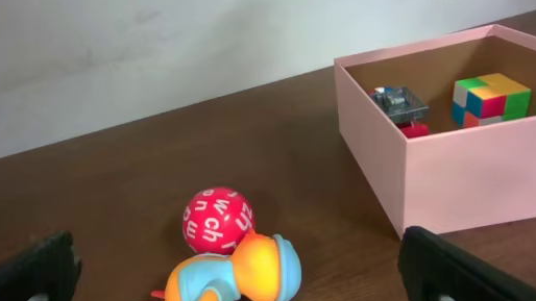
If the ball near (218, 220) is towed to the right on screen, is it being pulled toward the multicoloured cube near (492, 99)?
yes

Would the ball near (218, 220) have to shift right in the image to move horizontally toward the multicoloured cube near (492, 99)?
yes

